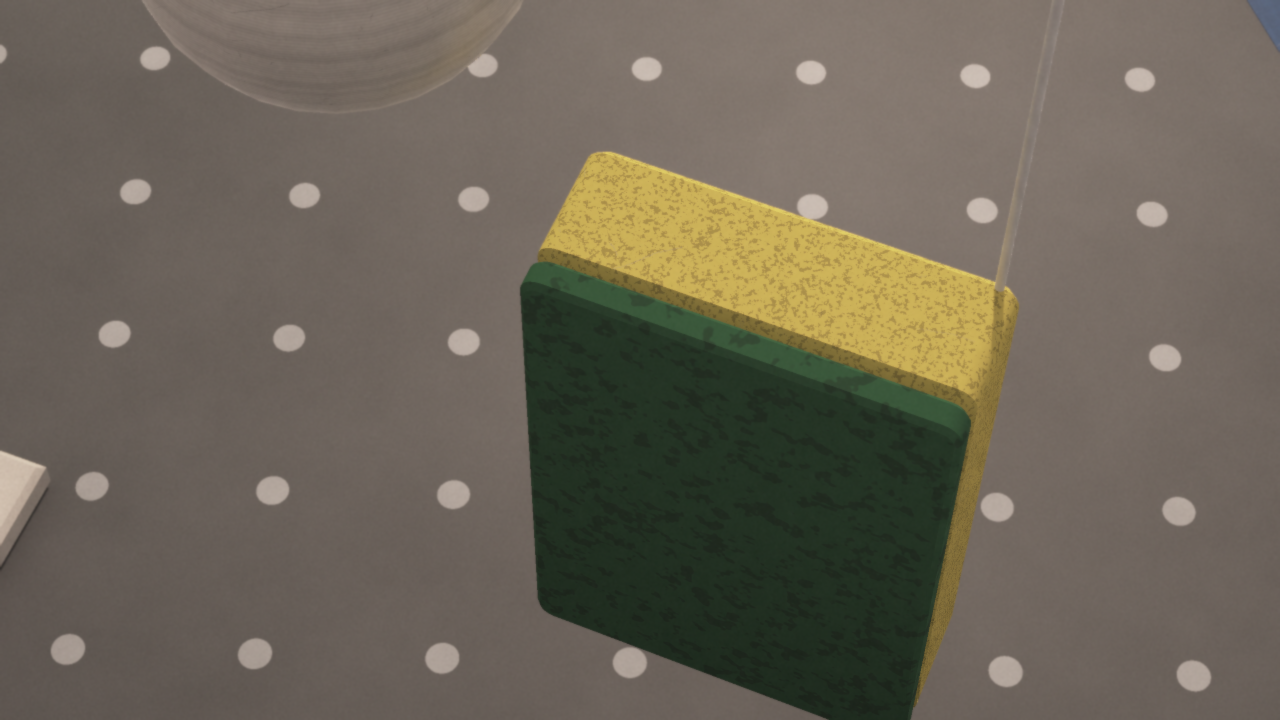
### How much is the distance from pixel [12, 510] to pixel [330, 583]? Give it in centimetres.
10 cm.

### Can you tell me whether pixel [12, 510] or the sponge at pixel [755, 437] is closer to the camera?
The sponge at pixel [755, 437].

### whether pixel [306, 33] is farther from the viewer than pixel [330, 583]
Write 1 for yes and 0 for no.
0

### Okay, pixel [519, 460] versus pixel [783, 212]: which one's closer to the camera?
Pixel [783, 212].

